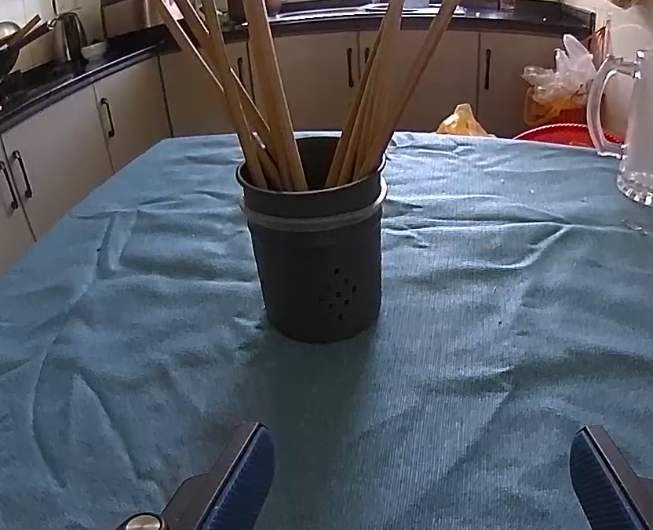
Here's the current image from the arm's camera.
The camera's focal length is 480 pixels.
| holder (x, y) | (316,258) |
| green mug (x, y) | not in view |
